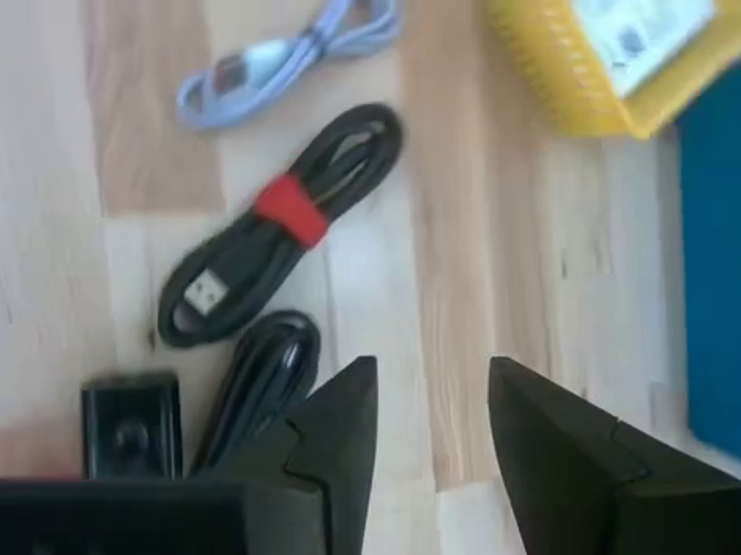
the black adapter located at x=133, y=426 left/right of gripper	left
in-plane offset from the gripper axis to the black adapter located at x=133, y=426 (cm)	10 to the left, 5 down
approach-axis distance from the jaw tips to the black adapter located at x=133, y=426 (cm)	5
